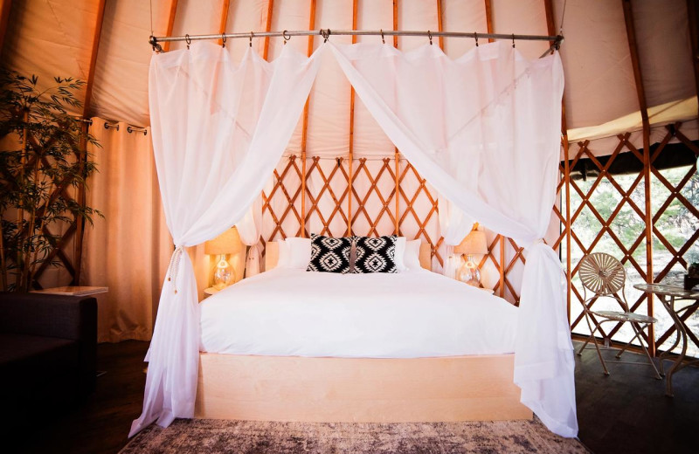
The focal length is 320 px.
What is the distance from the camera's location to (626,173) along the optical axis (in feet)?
10.5

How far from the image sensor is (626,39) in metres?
2.71

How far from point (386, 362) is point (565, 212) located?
290 cm

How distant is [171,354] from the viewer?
61.5 inches

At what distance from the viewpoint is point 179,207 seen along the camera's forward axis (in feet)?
5.44

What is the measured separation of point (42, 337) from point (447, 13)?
12.7 feet

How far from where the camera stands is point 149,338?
2871mm

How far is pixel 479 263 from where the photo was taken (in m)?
3.74

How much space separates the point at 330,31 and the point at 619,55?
2.64m

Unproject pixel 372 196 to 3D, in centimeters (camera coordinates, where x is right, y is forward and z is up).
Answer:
(29, 406, 39)

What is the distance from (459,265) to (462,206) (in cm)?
198

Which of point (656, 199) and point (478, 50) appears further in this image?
point (656, 199)

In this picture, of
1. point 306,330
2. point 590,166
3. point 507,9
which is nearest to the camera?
point 306,330

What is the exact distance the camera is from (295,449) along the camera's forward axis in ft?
4.70

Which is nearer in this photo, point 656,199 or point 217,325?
point 217,325

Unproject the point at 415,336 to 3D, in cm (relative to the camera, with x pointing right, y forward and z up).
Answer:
(33, 162, -55)

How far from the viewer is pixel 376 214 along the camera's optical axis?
4043 millimetres

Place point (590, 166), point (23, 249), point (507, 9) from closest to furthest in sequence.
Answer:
point (23, 249)
point (507, 9)
point (590, 166)

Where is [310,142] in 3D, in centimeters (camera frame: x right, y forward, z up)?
(-47, 388, 102)

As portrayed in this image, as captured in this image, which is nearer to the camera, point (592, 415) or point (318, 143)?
point (592, 415)

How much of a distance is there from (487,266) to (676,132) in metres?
2.04

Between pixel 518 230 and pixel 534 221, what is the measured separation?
0.29 feet

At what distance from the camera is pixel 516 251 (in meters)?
3.62
